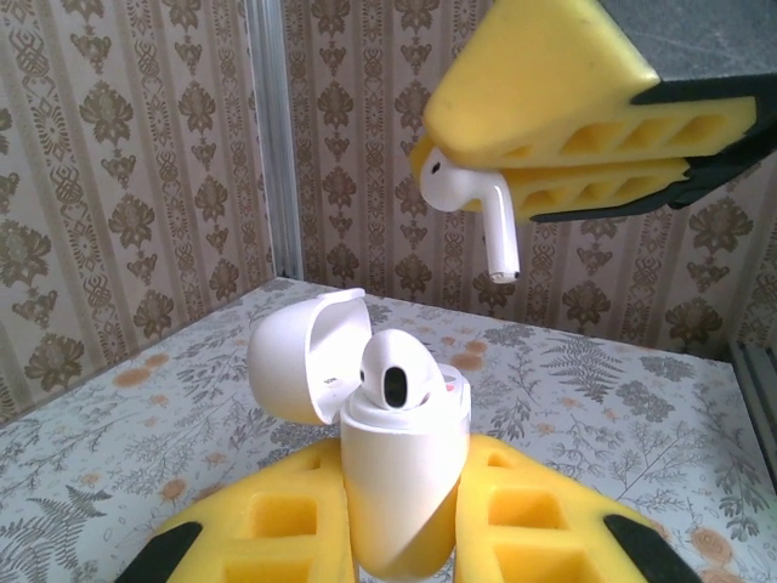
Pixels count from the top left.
Check this for me: is the seated earbud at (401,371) wider than 3 cm? Reply YES or NO.
Answer: NO
What should the robot do to move the lid at (306,349) to where the seated earbud at (401,371) is? Give the distances along the camera's left/right, up/down and forward/back. (Unit: cm)
Answer: Right by 1.4 cm, down by 0.3 cm and forward by 0.0 cm
